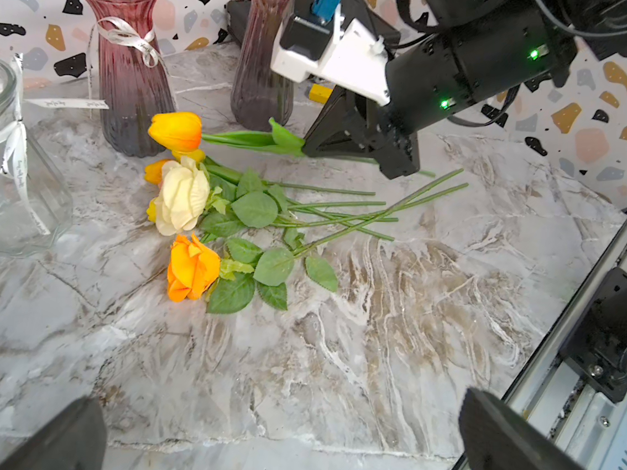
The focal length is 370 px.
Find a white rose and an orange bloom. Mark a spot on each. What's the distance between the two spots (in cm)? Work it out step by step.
White rose: at (180, 204), depth ~ 40.2 cm
Orange bloom: at (195, 261), depth ~ 39.6 cm
Difference across the image ~ 6.0 cm
Depth difference = 40.2 - 39.6 = 0.6 cm
Total distance = sqrt(difference across the image**2 + depth difference**2) = sqrt(6.0**2 + 0.6**2) = 6.0 cm
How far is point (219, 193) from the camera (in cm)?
45.8
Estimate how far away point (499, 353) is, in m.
0.437
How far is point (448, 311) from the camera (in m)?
0.460
